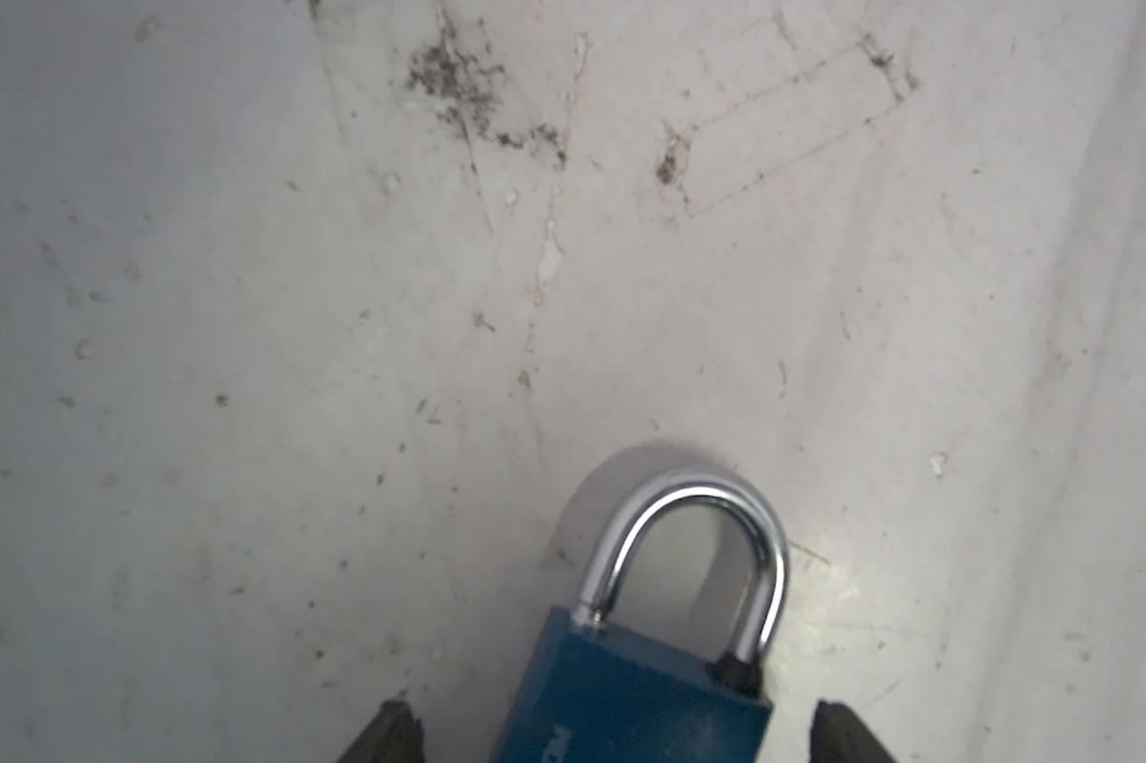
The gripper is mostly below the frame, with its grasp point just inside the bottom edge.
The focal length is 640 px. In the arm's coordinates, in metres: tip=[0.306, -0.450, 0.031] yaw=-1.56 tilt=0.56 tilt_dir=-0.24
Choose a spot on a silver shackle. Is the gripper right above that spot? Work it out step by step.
Silver shackle: pixel (693, 484)
Where the gripper would land: (618, 749)
Offset right in the picture ≈ 0.013 m
Offset up in the picture ≈ 0.036 m
Picture right, in the arm's axes = (cos(yaw), sin(yaw)) = (cos(-1.56), sin(-1.56)) = (0.011, -1.000)
Picture up, in the arm's axes = (-sin(yaw), cos(yaw)) = (1.000, 0.011)
Move = offset right × picture right + offset up × picture up = 0.013 × (0.011, -1.000) + 0.036 × (1.000, 0.011) = (0.036, -0.013) m
Goal = tip + move = (0.306, -0.450) + (0.036, -0.013) = (0.342, -0.463) m
Distance to move = √(0.036² + (-0.013)²) = 0.038 m
Lined up (within 0.02 m)? 0.038 ≥ 0.02, so no
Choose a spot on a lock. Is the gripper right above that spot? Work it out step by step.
Lock: pixel (636, 725)
Where the gripper would land: (618, 749)
Offset right in the picture ≈ 0.002 m
Offset up in the picture ≈ 0.004 m
Picture right, in the arm's axes = (cos(yaw), sin(yaw)) = (cos(-1.56), sin(-1.56)) = (0.011, -1.000)
Picture up, in the arm's axes = (-sin(yaw), cos(yaw)) = (1.000, 0.011)
Move = offset right × picture right + offset up × picture up = 0.002 × (0.011, -1.000) + 0.004 × (1.000, 0.011) = (0.004, -0.002) m
Goal = tip + move = (0.306, -0.450) + (0.004, -0.002) = (0.310, -0.452) m
Distance to move = √(0.004² + (-0.002)²) = 0.004 m
Lined up (within 0.02 m)? 0.004 < 0.02, so yes
